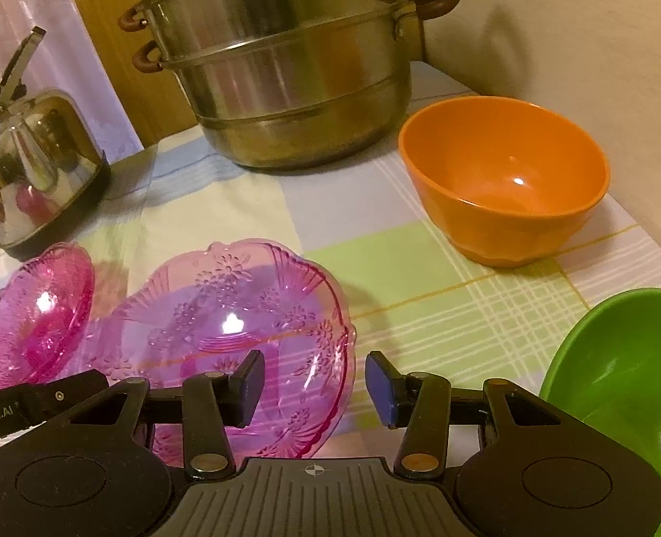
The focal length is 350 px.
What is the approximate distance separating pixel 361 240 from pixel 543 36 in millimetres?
299

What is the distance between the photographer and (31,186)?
1.058ft

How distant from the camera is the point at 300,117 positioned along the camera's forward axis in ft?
0.995

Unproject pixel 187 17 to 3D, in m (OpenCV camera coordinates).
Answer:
(-0.120, -0.218, 0.235)

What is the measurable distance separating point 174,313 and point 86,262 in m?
0.122

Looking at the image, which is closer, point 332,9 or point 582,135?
point 582,135

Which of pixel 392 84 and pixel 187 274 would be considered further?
pixel 392 84

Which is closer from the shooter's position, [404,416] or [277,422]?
[404,416]

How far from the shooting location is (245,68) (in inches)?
10.49

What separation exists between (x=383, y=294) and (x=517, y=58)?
1.088ft

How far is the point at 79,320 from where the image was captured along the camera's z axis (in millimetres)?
239

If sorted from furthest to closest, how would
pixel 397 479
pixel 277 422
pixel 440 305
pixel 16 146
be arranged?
1. pixel 16 146
2. pixel 440 305
3. pixel 277 422
4. pixel 397 479

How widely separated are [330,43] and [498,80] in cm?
25.5

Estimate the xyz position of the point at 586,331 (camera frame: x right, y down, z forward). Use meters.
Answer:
(0.104, 0.025, 0.117)

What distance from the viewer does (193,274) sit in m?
0.253

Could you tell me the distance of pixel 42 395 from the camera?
117 millimetres

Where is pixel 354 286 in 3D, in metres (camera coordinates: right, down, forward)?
(0.017, 0.013, 0.255)

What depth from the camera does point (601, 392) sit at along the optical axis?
136 mm

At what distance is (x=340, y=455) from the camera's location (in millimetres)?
180

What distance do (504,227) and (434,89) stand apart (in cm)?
35.2

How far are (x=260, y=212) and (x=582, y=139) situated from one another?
0.937 ft

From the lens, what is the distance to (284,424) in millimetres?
193

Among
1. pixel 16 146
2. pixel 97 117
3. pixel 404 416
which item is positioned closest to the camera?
pixel 404 416
